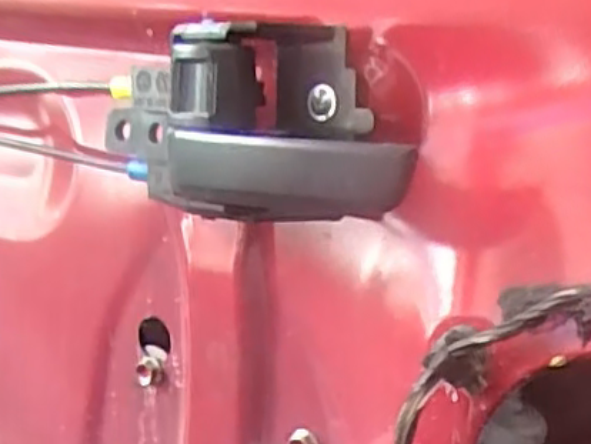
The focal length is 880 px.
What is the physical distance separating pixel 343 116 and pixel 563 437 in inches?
6.88

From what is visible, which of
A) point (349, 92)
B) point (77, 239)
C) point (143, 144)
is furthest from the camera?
point (77, 239)

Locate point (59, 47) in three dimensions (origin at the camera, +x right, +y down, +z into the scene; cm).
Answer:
(-10.6, -7.8, 40.0)

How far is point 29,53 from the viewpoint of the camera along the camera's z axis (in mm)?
423

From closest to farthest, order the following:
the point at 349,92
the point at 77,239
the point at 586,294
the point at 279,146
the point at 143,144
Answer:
the point at 586,294 < the point at 279,146 < the point at 349,92 < the point at 143,144 < the point at 77,239

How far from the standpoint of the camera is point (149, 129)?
1.139ft

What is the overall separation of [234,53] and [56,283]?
228 mm

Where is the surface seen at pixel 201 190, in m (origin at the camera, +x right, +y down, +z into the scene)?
(-0.032, -0.011, 0.301)

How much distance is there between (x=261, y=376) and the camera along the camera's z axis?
348mm

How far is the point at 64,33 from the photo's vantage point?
405 millimetres

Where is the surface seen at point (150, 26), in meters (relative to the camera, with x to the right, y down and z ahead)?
(-0.060, -0.080, 0.367)

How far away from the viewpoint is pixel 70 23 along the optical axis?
0.409 m

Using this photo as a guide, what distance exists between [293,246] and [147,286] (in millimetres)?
90

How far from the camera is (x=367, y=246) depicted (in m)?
0.330

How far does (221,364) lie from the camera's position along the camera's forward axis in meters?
0.355

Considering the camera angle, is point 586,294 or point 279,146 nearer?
point 586,294

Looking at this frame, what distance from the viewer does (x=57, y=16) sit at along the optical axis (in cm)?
42.6

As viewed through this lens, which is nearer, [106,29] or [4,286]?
[106,29]

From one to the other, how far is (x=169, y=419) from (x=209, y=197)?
5.27 inches

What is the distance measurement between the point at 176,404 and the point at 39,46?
0.176 meters

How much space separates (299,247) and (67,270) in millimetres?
187

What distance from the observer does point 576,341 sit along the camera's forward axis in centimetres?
25.5
